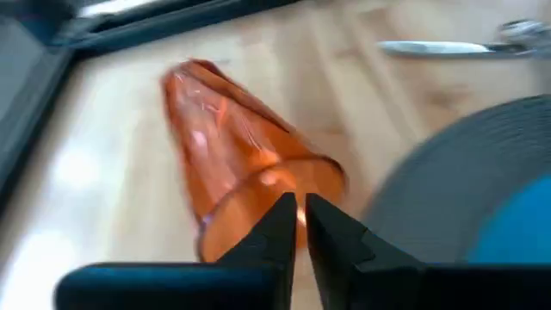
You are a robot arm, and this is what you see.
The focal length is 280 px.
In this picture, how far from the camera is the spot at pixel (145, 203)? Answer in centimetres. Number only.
23.0
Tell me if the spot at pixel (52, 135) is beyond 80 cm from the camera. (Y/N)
N
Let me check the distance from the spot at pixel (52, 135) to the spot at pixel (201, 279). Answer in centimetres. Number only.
36.7
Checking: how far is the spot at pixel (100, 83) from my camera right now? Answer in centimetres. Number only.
35.0
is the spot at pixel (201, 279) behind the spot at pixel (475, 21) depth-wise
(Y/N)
N
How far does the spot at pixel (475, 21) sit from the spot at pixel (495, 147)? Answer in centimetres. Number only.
15.9
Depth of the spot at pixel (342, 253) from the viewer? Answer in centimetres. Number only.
6.5
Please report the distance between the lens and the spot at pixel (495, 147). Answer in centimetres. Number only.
18.8
